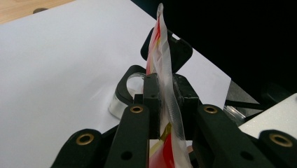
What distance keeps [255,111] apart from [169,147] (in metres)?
1.861

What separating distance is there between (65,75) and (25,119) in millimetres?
100

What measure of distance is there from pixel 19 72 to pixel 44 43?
79 millimetres

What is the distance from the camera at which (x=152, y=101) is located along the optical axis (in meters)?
0.083

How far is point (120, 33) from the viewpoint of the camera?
1.359ft

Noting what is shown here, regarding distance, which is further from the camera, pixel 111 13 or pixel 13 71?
pixel 111 13

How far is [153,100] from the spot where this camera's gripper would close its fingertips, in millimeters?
30

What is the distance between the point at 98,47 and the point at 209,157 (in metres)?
0.351

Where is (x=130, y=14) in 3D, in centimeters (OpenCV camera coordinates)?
(-5.6, -21.9, 47.5)

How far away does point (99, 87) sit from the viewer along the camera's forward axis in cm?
31.0

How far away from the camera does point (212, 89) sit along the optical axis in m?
0.443

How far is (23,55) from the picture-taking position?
0.929 feet

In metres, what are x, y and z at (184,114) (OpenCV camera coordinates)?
(0.020, 0.017, 0.083)

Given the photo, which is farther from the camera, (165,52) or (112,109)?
(112,109)

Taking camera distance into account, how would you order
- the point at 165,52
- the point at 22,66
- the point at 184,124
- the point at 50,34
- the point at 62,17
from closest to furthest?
the point at 184,124 → the point at 165,52 → the point at 22,66 → the point at 50,34 → the point at 62,17

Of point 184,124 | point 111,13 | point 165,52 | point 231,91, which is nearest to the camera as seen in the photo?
point 184,124

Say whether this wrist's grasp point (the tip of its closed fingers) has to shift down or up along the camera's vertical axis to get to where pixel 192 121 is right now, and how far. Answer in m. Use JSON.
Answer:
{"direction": "down", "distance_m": 0.019}

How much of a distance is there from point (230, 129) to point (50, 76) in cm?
31.3

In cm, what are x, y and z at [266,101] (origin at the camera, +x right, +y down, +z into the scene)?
(31.5, 4.6, 40.2)

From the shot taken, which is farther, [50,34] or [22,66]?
[50,34]

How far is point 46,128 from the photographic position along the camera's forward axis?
239 millimetres

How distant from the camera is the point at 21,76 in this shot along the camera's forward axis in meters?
0.264

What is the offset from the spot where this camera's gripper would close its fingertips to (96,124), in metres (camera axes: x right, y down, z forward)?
(-0.104, 0.071, 0.160)

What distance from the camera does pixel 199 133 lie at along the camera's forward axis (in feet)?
0.244

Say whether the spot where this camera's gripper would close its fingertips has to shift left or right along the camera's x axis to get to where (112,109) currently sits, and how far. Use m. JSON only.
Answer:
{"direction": "left", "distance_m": 0.075}

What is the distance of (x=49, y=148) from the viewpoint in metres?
0.228

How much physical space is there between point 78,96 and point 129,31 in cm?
24.1
